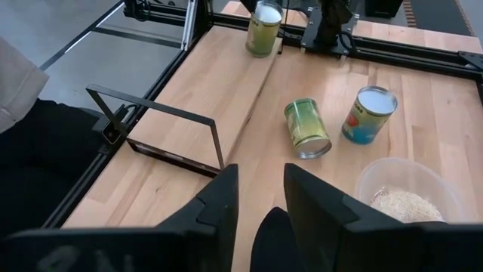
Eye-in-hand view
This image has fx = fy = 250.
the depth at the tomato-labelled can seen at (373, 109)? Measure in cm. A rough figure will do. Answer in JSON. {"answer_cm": 42}
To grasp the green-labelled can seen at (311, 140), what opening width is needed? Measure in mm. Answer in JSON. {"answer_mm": 62}
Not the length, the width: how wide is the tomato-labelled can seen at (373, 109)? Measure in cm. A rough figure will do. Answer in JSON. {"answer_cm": 6}
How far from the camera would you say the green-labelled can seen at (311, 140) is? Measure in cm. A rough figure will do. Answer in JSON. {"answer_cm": 42}
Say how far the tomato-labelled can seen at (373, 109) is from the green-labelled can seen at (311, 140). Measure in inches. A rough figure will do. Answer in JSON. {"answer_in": 5}
